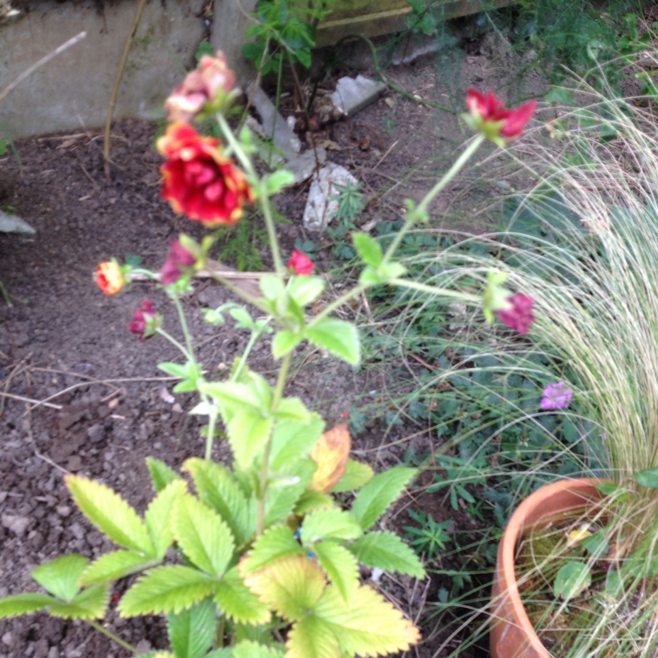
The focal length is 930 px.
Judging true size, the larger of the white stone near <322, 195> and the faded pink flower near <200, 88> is the white stone.
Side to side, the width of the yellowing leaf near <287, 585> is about 3.8 centimetres.
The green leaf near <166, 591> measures 2.9 centimetres across.
